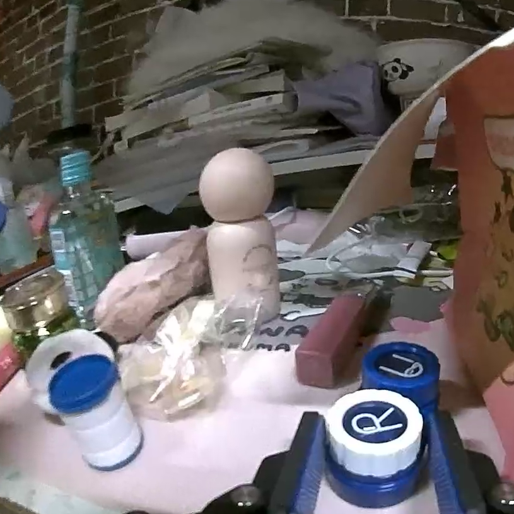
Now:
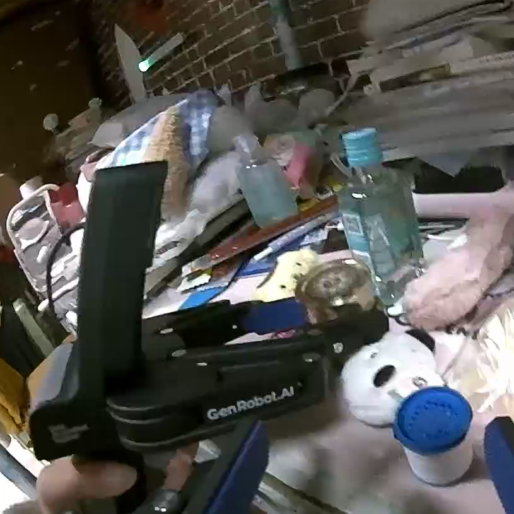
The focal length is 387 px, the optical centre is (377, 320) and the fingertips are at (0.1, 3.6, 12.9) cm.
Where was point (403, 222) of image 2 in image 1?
[108, 248]
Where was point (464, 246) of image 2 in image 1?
[152, 259]
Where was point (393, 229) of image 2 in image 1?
[97, 254]
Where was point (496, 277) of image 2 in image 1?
[187, 290]
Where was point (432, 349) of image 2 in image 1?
[114, 348]
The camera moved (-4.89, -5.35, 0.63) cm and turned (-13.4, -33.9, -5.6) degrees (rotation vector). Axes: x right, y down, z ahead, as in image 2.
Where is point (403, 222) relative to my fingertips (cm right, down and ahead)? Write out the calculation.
Same point in image 1: (108, 248)
Lens distortion: too large to triangulate
Depth by eye ≈ 24.8 cm
Right of the camera ≈ 1.7 cm
Down from the camera ≈ -6.5 cm
Offset = (right, down, depth) − fingertips = (1.7, -6.5, 24.8) − (0.1, 3.6, 12.9) = (1.6, -10.1, 11.9) cm
Is that point where the fingertips would close? no
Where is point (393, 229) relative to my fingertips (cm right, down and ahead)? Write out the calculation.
Same point in image 1: (97, 254)
Lens distortion: too large to triangulate
Depth by eye ≈ 24.2 cm
Right of the camera ≈ 1.0 cm
Down from the camera ≈ -5.9 cm
Offset = (right, down, depth) − fingertips = (1.0, -5.9, 24.2) − (0.1, 3.6, 12.9) = (0.9, -9.5, 11.3) cm
Is that point where the fingertips would close? no
